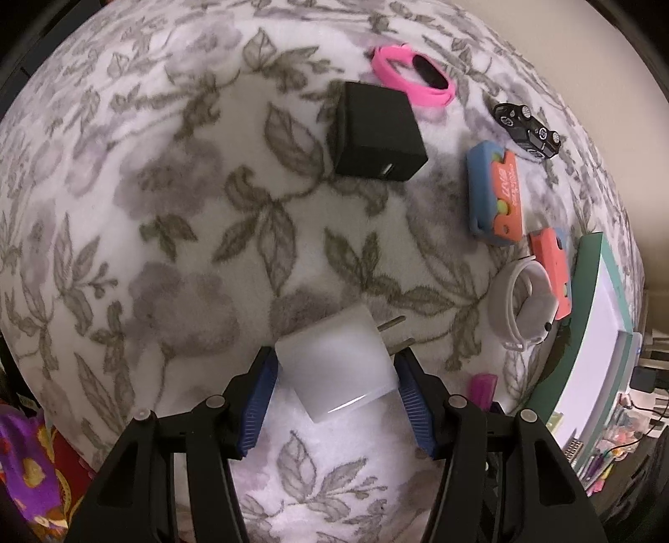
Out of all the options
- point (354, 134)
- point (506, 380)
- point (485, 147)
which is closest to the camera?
point (354, 134)

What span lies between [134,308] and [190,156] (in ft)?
0.294

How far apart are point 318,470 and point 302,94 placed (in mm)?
229

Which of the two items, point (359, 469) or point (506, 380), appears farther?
point (506, 380)

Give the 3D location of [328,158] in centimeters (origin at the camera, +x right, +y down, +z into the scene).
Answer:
(-0.3, -7.1, 12.8)

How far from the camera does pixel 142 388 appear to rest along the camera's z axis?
10.7 centimetres

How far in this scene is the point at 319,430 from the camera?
0.125 meters

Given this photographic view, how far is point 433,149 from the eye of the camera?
5.53 inches

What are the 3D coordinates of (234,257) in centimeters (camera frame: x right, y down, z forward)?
(-4.8, -1.5, 11.9)

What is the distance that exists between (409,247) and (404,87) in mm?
113

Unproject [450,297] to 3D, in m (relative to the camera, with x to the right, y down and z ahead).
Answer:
(0.068, 0.006, 0.140)

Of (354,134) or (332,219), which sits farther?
(332,219)

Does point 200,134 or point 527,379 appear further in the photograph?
point 527,379

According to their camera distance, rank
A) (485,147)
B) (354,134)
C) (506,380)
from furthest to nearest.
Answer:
(506,380) > (485,147) > (354,134)

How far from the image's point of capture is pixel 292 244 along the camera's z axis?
0.125 metres

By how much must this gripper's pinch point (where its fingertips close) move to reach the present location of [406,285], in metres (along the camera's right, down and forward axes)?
(0.039, -0.035, 0.004)

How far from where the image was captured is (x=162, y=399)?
0.109 m

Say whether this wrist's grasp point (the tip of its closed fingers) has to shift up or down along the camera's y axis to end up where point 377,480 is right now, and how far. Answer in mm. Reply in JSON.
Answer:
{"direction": "down", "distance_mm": 91}

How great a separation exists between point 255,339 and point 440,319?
0.102 metres

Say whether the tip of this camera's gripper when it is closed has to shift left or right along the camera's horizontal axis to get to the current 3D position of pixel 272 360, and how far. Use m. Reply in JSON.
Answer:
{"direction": "left", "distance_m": 0.027}

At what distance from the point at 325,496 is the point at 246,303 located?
0.431 ft

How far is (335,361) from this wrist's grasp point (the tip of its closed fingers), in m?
0.029

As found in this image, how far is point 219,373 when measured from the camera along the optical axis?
4.58 inches

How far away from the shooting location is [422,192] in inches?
5.43

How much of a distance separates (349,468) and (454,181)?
190 millimetres

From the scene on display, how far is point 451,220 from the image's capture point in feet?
0.462

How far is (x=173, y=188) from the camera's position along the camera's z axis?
0.113 metres
